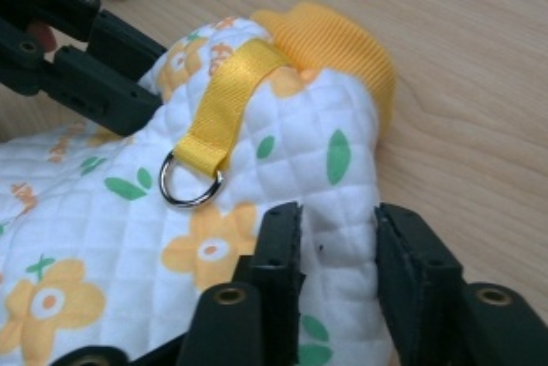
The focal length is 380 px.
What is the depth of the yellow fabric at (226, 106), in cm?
12.3
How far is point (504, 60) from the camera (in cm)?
18.4
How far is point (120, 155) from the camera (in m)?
0.130
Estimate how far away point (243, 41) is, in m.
0.126
